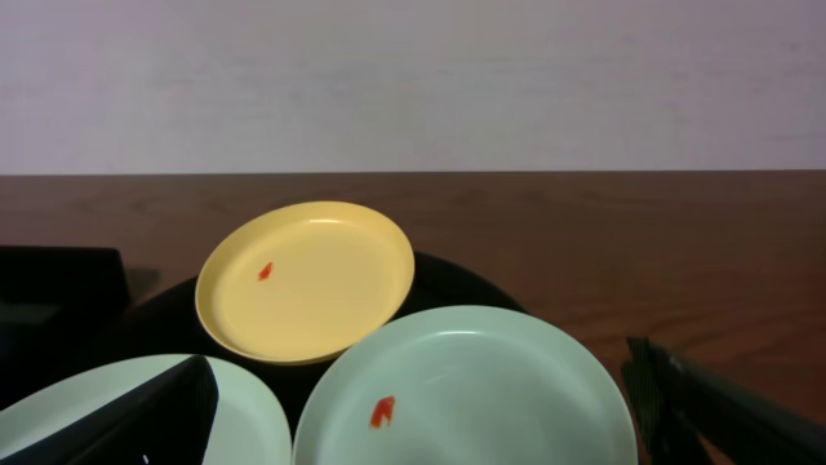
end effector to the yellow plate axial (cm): 25.1
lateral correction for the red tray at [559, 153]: Not visible
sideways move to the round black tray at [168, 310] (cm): left: 20.6
